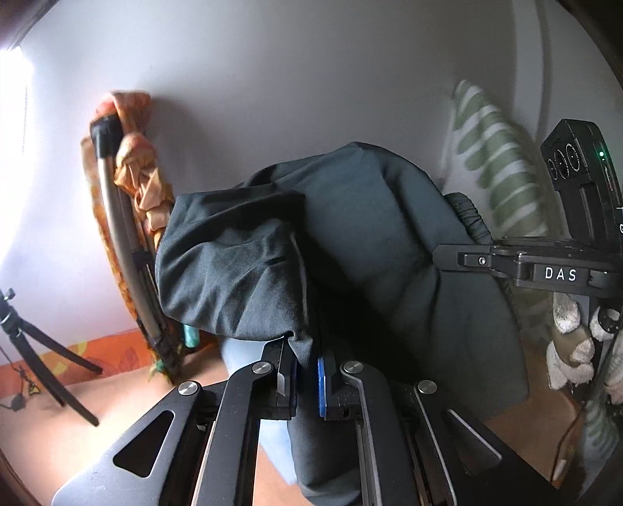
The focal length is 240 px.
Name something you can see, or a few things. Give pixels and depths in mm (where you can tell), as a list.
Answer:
- dark grey pants (351,249)
- tripod (33,361)
- green-striped white cushion (495,171): 347 mm

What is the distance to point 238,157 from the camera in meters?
0.26

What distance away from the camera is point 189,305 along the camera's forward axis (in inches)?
4.68

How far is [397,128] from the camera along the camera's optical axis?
349 mm

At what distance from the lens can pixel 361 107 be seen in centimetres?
29.8

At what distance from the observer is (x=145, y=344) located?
0.935 ft

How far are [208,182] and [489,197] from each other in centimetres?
49.2

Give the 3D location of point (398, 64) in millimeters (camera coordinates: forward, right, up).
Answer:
(274, 150, 318)

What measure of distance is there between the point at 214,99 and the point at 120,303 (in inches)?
11.57

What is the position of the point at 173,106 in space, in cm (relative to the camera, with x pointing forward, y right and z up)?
(18.6, -14.1, 16.1)

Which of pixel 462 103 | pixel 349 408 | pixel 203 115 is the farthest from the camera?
pixel 462 103

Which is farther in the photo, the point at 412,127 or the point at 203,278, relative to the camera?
the point at 412,127

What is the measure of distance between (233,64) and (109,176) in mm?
176

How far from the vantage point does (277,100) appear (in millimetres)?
242

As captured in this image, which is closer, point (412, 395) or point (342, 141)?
point (412, 395)

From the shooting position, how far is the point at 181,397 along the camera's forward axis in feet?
0.20

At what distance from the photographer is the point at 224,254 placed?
0.380ft

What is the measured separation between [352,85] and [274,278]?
31.4cm
